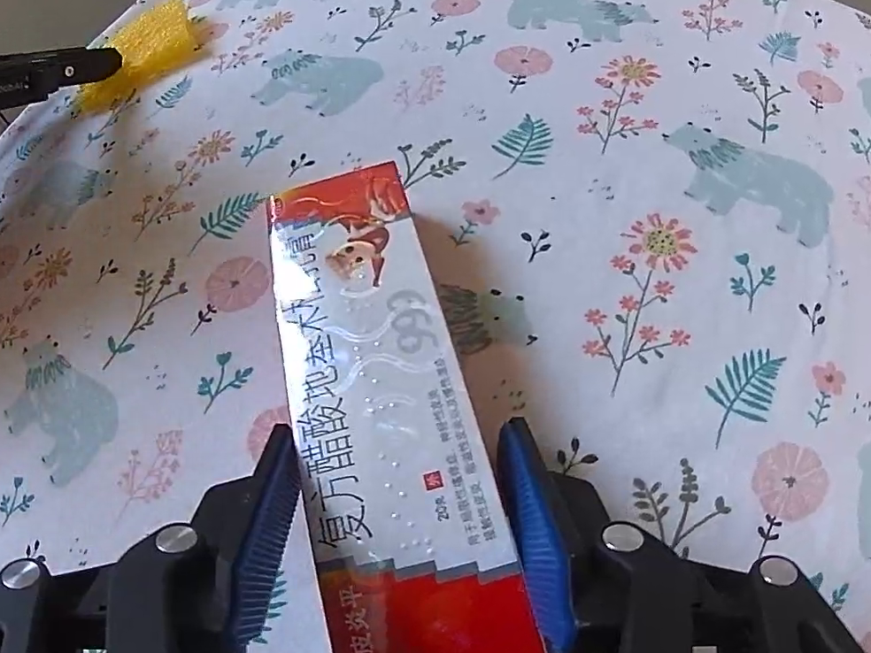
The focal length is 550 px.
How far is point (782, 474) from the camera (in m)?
0.106
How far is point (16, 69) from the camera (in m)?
0.181
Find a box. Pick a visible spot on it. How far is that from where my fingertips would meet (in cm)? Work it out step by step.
Where the fingertips would meet: at (403, 445), depth ≈ 12.9 cm
Box: at (428, 611), depth ≈ 8.9 cm
Ahead = object depth − fingertip depth = 8.9 − 12.9 = -4.0 cm
Right of the fingertips ≈ 0.5 cm
Down from the fingertips ≈ 2.2 cm
Straight-line distance = √(ahead² + right² + down²) = √((-4.0)² + 0.5² + 2.2²) = 4.6 cm
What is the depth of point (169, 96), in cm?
24.2
